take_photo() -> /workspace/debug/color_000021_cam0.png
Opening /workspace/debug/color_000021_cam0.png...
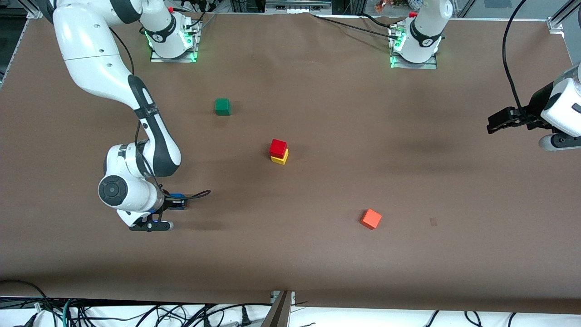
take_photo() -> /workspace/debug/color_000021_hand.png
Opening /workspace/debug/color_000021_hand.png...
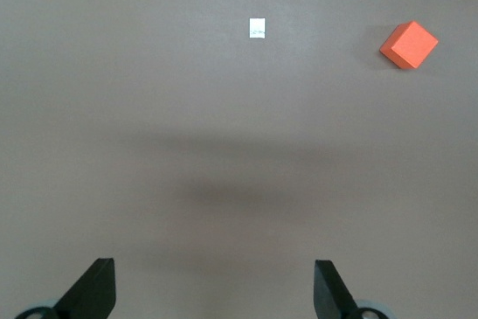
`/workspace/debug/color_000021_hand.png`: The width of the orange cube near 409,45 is 6.2 centimeters.
